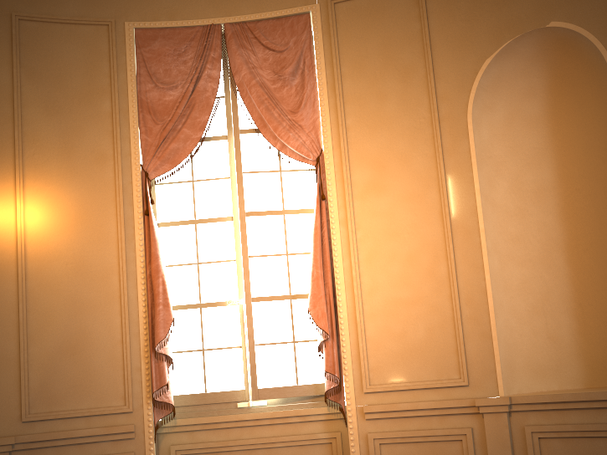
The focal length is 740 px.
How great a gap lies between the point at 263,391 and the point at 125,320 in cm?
107

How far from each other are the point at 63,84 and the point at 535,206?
3.37m

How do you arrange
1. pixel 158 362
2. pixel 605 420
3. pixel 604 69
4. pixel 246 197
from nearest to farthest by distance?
pixel 605 420
pixel 604 69
pixel 158 362
pixel 246 197

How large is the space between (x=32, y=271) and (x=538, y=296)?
336 centimetres

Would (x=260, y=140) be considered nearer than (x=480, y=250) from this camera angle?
No

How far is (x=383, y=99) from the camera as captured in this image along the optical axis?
5194 millimetres

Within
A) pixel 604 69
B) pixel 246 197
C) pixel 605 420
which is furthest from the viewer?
pixel 246 197

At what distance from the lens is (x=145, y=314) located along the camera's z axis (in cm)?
508

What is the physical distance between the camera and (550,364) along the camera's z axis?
4.76 metres

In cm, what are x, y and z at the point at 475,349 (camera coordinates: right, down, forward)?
(109, 77, 467)

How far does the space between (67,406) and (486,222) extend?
118 inches

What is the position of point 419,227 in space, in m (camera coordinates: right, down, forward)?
(0.77, 0.00, 4.96)

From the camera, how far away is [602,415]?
419cm

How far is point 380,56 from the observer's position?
5.25m

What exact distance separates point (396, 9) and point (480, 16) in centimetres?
62

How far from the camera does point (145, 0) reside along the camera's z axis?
5.57 meters

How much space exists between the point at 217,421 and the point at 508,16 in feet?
11.0

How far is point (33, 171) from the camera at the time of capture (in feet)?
16.7

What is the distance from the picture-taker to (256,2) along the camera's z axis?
5.57 metres

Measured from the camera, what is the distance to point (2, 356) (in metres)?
4.77

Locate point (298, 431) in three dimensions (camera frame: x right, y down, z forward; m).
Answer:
(-0.04, 1.43, 5.16)

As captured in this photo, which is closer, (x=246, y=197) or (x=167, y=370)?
(x=167, y=370)

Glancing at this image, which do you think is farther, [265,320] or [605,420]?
[265,320]
